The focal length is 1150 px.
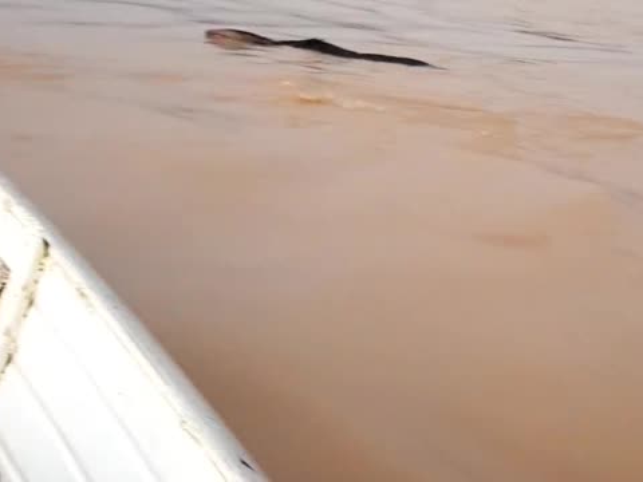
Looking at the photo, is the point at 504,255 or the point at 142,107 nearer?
the point at 504,255

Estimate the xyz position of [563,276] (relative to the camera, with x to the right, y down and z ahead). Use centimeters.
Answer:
(82, 12, 385)

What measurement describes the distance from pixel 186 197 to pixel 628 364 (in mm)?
1824

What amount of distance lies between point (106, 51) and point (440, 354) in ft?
14.9

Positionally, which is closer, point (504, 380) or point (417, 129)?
point (504, 380)

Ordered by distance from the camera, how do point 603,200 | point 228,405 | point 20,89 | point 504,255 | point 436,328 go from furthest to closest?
1. point 20,89
2. point 603,200
3. point 504,255
4. point 436,328
5. point 228,405

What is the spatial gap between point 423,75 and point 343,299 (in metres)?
4.13

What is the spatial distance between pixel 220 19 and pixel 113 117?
365 cm

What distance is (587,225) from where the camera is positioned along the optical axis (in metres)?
4.51

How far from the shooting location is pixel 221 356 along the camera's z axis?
300cm

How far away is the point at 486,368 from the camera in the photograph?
3.07m

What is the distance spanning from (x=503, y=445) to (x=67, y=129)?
118 inches

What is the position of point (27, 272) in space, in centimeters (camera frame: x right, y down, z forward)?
(-52, 6, 203)

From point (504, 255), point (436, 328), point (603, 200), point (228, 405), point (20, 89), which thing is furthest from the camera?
point (20, 89)

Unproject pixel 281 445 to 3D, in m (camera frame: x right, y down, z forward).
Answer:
(-0.09, 0.46, 2.60)

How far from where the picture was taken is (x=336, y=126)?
578cm

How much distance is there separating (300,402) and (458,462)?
0.43 m

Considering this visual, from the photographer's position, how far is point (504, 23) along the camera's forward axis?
10.2 metres

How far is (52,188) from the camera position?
166 inches

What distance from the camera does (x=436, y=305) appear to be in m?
3.44

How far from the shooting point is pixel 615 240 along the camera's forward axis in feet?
14.3

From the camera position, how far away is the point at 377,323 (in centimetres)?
327

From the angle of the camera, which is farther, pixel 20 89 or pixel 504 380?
pixel 20 89
